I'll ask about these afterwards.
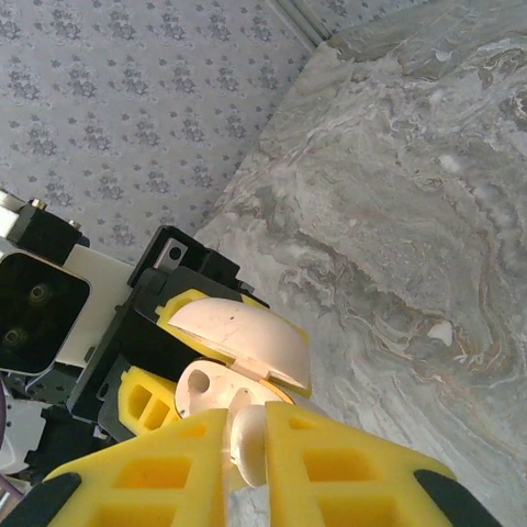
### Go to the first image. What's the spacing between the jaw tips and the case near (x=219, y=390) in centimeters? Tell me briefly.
approx 4.4 centimeters

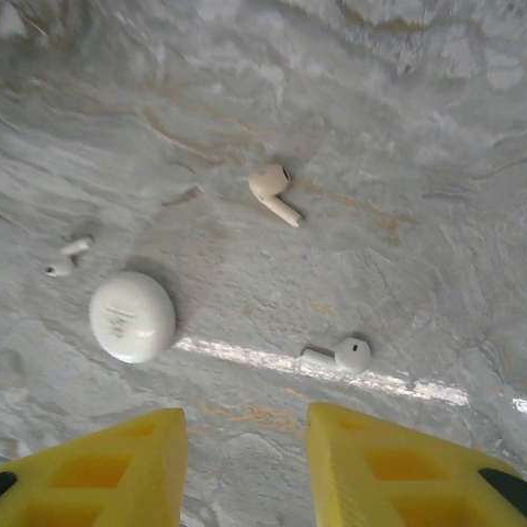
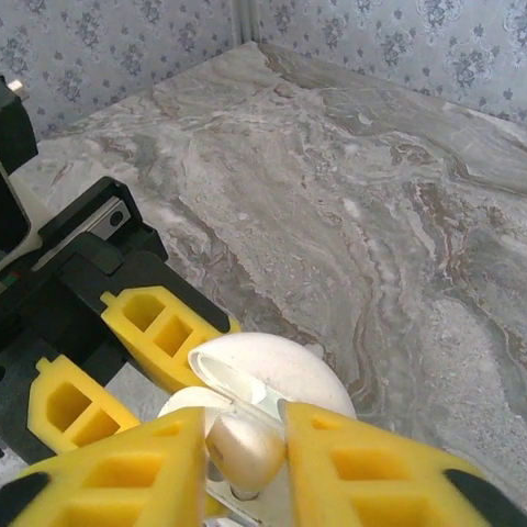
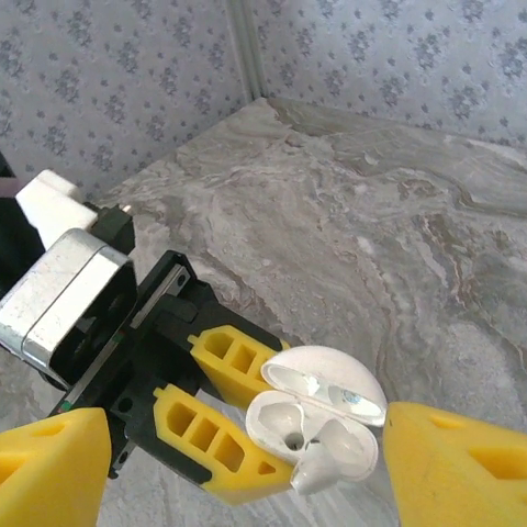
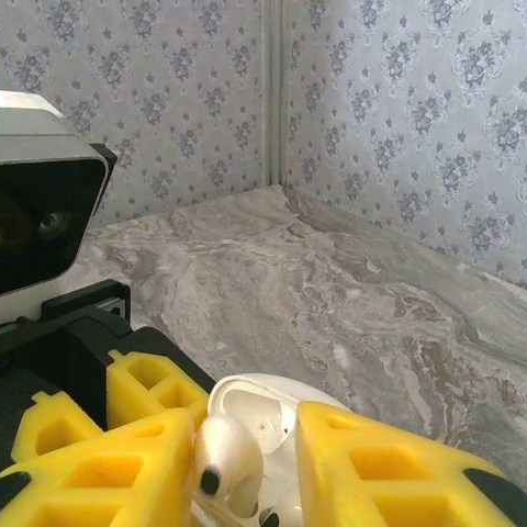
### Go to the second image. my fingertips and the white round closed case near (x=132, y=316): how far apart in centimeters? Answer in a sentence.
It measures 14.0 centimeters.

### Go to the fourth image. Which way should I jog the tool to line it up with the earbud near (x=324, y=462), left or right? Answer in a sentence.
I'd say right.

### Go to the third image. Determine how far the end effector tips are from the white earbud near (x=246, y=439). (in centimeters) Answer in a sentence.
The fingertips are 0.5 centimeters from the white earbud near (x=246, y=439).

